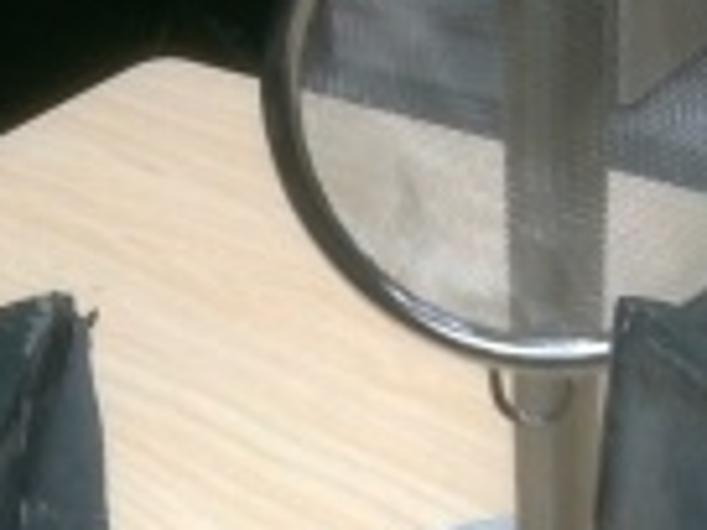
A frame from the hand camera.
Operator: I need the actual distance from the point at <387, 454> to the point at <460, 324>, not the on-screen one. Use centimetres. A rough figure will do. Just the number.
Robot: 21
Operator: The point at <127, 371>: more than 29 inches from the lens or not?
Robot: No
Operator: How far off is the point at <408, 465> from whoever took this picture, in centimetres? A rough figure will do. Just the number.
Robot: 40
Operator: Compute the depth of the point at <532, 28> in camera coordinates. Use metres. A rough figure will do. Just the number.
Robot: 0.20
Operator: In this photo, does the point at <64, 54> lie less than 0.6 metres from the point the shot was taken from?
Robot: No
